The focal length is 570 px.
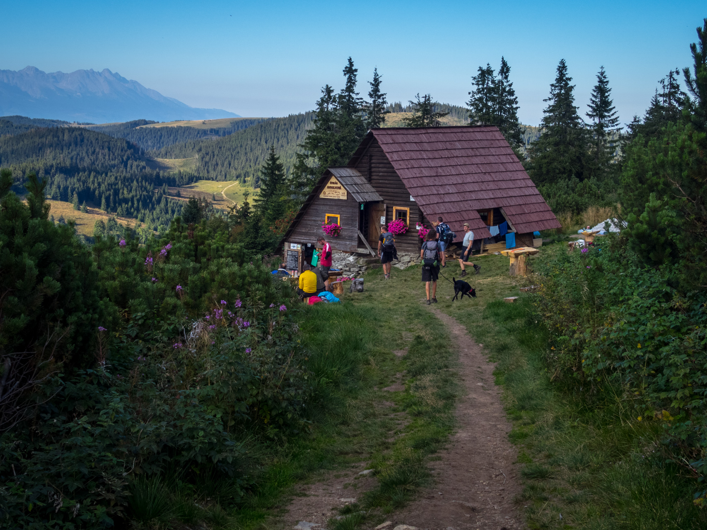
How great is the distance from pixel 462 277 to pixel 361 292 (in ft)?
11.6

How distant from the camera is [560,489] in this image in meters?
4.89

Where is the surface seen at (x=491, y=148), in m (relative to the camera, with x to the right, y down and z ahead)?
(6.94, -5.87, 28.84)

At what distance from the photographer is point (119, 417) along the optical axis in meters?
4.54

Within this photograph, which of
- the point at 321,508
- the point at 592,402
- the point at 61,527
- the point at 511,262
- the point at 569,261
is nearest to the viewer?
the point at 61,527

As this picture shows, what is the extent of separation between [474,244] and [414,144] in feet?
17.9

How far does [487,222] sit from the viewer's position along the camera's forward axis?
2645 cm

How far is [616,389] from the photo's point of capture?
6216 mm

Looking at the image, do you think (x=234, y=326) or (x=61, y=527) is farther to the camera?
(x=234, y=326)

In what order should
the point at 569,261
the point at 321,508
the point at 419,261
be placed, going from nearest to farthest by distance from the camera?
1. the point at 321,508
2. the point at 569,261
3. the point at 419,261

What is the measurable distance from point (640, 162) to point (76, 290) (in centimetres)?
1089

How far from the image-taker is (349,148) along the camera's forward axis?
5381 cm

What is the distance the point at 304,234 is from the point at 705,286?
24048 millimetres

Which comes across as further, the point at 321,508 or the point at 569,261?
the point at 569,261

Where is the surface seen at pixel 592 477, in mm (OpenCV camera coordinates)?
(2069, 1835, 4947)

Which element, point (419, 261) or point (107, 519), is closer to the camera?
point (107, 519)

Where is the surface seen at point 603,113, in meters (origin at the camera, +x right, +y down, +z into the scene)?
(25.78, -15.60, 58.97)

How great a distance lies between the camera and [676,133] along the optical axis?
1039 centimetres

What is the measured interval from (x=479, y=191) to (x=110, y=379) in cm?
2288

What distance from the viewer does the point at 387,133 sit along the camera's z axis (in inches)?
1031

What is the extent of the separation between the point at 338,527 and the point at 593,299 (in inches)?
211

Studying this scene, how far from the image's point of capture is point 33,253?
451 centimetres

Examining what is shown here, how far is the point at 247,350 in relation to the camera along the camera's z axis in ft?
20.2
